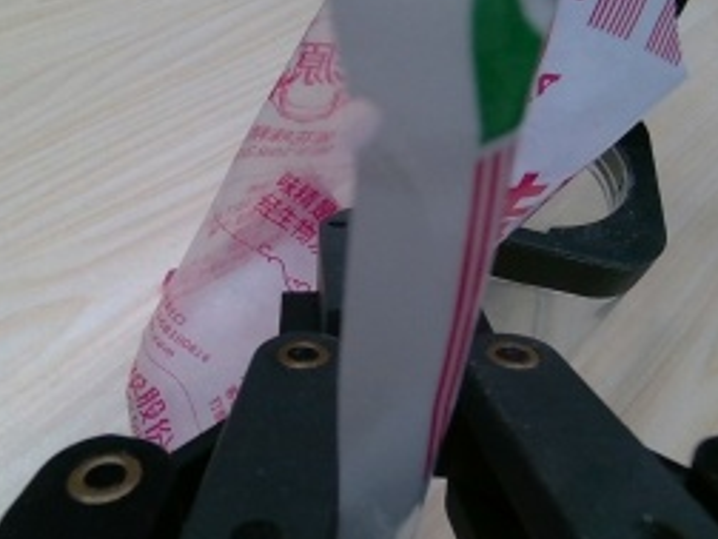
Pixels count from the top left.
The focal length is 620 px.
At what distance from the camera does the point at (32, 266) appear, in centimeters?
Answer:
22.9 cm, roughly.
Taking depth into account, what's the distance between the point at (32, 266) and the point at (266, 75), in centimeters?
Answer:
Somewhere around 15.4 cm.
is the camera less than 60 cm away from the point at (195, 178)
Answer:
yes
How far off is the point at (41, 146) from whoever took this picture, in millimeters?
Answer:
The camera is 266 mm from the point at (41, 146).
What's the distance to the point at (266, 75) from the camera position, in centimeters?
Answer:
31.8 cm, roughly.
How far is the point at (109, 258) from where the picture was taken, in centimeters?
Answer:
It's about 23.6 cm away.
